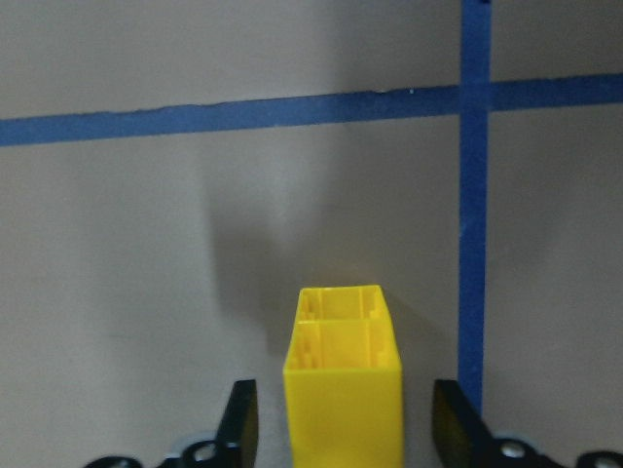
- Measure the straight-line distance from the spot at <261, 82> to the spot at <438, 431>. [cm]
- roughly 12.9 centimetres
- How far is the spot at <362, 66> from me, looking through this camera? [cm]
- roughly 16.0 centimetres
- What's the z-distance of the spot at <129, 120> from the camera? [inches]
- roughly 6.6 inches
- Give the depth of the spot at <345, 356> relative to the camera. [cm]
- roughly 13.9 centimetres
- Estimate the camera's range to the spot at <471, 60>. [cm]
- roughly 15.8 centimetres
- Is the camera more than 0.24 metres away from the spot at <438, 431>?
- no
